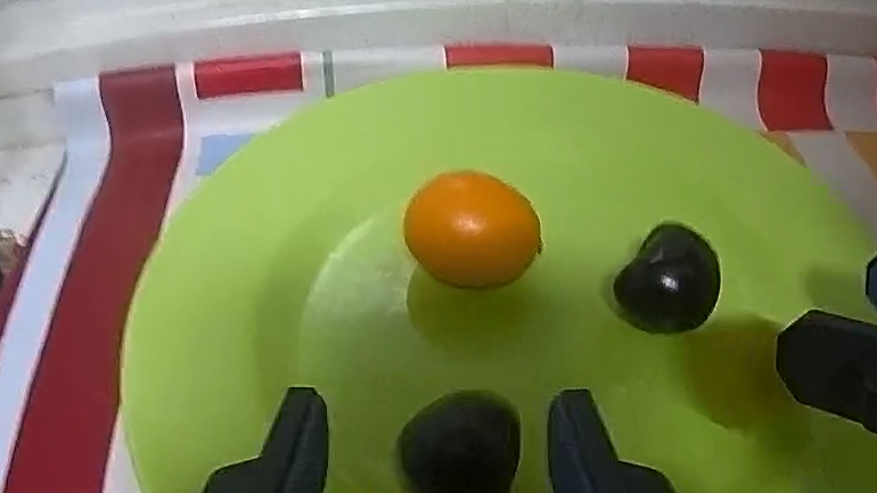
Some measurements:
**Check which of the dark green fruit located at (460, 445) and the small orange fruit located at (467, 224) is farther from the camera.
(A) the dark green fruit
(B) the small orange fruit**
B

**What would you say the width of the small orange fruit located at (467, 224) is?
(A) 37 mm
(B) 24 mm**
A

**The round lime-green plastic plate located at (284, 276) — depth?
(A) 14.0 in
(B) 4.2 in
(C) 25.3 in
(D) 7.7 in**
D

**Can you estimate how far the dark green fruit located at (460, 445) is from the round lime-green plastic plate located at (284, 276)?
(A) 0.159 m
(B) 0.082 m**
B

